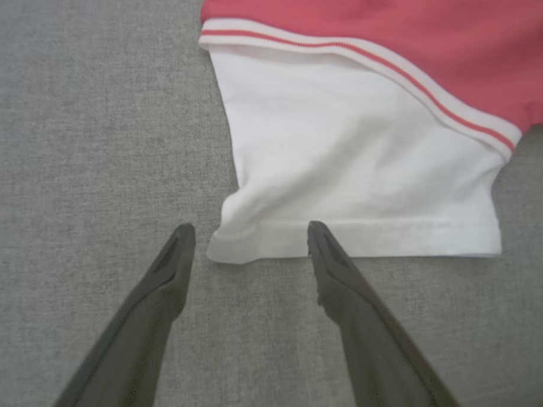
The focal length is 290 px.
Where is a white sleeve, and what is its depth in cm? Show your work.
Location: (358, 157)
Edge pixels: (356, 63), (359, 257)
Size in pixels = sqrt((359 - 356)^2 + (257 - 63)^2) = 194 px
Actual size: about 8.7 cm
Distance from the camera = focal length * actual size / size in pixels = 290 * 8.7 / 194 = 13.0 cm
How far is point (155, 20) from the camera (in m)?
0.142
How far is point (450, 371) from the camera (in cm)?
12.2
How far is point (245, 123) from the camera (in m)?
0.126
